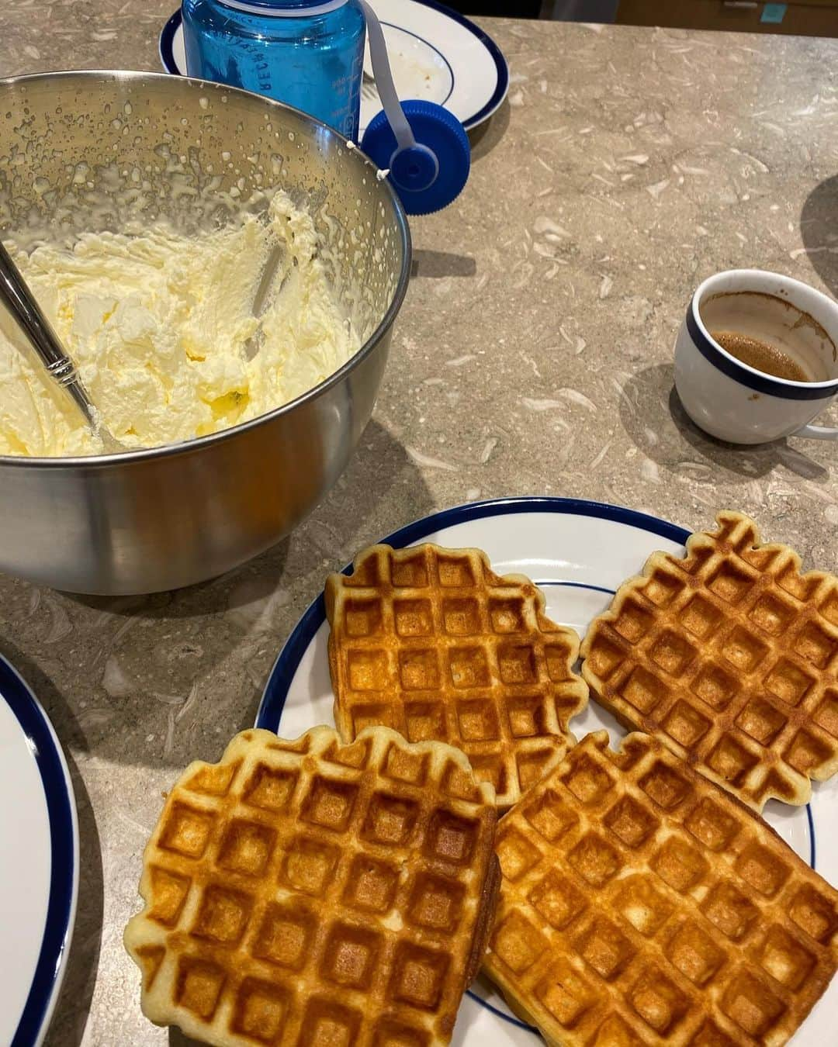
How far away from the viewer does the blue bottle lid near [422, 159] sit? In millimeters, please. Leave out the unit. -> 601
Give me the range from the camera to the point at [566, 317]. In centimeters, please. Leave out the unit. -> 65.3
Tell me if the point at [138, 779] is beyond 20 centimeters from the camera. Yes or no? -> Yes
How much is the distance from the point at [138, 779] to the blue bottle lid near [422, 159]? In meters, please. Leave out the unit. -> 0.351
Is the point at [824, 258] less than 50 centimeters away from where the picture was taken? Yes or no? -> No
